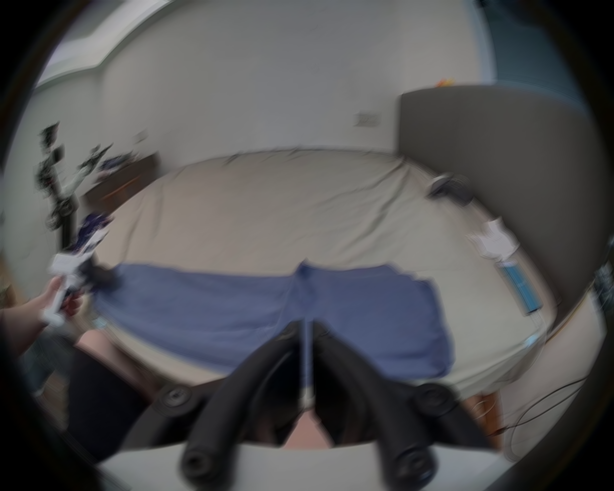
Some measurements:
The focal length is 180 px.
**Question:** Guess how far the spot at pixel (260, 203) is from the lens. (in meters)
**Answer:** Its depth is about 0.520 meters.

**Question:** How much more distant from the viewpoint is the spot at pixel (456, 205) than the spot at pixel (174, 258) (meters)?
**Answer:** That's about 0.136 meters.

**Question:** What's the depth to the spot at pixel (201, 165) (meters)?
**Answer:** Its depth is about 1.147 meters.

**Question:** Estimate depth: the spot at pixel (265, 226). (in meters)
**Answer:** It's roughly 0.417 meters from the lens.

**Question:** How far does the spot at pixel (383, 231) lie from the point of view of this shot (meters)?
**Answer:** Roughly 0.376 meters from the viewpoint.

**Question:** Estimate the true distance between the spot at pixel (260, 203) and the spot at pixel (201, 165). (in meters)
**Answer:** Close to 1.034 meters.

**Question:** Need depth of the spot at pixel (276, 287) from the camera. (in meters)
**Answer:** About 0.273 meters.

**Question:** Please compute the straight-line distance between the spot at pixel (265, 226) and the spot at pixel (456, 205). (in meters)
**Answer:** That's roughly 0.624 meters.

